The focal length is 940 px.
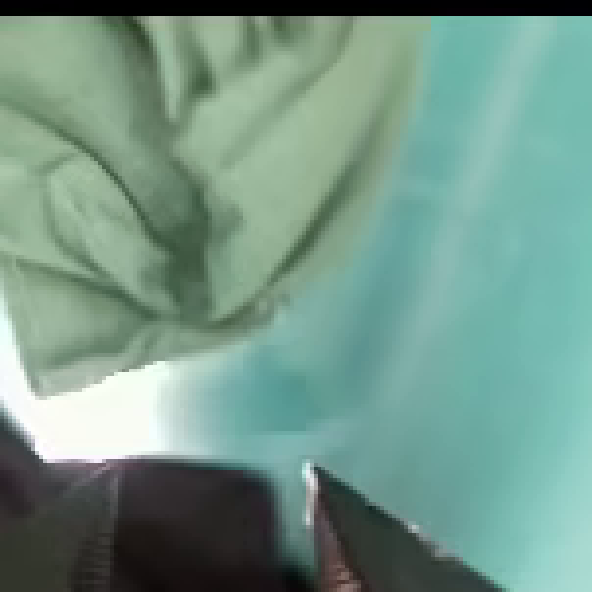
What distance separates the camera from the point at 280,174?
11.06 inches

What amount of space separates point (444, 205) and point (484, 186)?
17 mm

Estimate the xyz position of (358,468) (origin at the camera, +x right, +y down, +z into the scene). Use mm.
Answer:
(25, 68, 371)

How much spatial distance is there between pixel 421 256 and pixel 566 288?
58 millimetres

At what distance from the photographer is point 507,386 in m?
0.377

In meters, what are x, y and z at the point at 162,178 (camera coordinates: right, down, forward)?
(-0.043, -0.038, 0.307)

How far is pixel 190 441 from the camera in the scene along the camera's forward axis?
14.43 inches

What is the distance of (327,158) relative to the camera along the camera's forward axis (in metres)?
0.283

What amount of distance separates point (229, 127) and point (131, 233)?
50mm

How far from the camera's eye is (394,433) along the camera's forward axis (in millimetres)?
373

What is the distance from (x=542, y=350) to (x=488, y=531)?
2.93 inches

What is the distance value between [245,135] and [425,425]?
14.9 cm

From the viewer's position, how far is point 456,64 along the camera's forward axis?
14.82 inches

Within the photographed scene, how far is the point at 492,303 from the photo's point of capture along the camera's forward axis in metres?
0.377

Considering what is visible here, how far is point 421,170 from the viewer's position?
0.377 metres

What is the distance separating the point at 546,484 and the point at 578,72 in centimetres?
16.0

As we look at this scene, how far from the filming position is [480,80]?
37.7 centimetres

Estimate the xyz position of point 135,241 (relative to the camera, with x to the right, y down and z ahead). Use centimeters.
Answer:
(-5.2, -1.8, 30.6)
